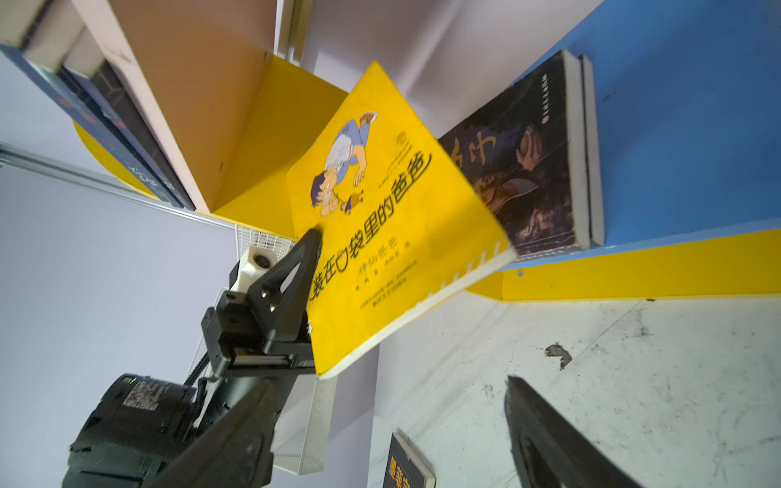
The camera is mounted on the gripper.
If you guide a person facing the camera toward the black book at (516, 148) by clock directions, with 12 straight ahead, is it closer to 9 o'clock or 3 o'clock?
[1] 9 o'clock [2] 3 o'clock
1
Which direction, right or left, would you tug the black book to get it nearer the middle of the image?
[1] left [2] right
1
